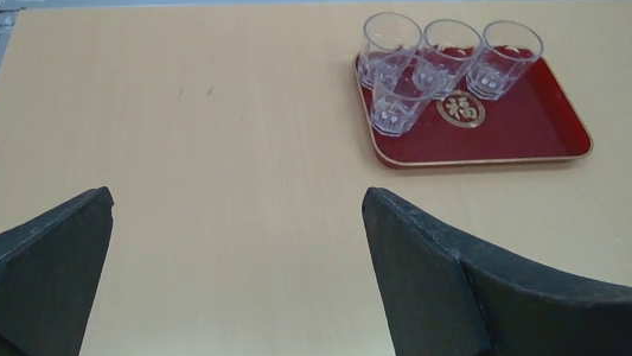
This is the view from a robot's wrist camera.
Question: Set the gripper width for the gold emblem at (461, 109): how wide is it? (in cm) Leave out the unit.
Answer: 4.6

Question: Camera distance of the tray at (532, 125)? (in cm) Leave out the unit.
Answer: 51.8

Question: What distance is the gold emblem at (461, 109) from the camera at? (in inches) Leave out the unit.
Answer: 20.8

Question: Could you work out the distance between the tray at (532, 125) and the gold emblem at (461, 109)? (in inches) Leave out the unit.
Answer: 3.1

